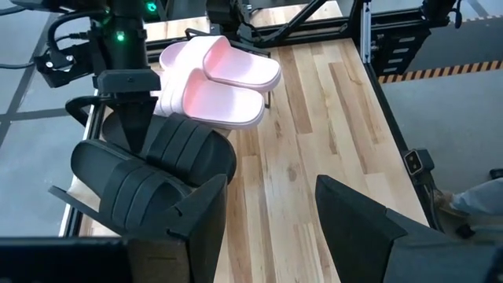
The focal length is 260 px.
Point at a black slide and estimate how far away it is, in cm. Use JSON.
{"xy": [185, 149], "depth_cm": 40.2}
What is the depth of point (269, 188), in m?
0.571
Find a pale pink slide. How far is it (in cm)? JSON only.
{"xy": [240, 69], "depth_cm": 50.1}
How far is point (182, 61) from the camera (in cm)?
48.1
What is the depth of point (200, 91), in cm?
47.9
